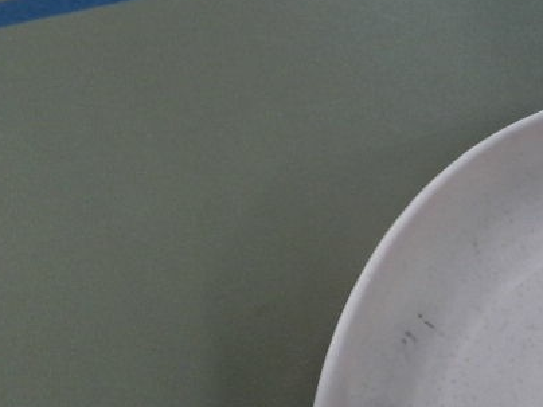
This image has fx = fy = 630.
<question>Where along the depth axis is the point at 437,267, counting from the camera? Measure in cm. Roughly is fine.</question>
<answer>roughly 17 cm</answer>
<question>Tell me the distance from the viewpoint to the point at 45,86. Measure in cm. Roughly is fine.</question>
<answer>roughly 21 cm</answer>
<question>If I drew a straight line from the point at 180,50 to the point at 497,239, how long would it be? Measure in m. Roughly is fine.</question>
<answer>roughly 0.12 m</answer>
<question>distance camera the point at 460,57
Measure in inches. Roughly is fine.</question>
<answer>roughly 9 in</answer>
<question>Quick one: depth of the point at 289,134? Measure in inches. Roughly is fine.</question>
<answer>roughly 8 in</answer>
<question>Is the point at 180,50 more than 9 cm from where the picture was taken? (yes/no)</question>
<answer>yes</answer>
